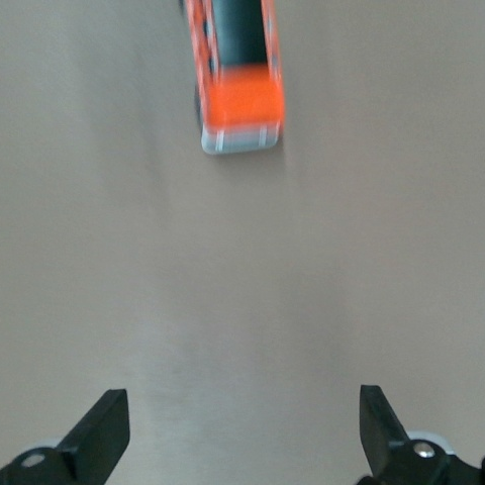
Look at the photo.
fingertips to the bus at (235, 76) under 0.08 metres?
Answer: No
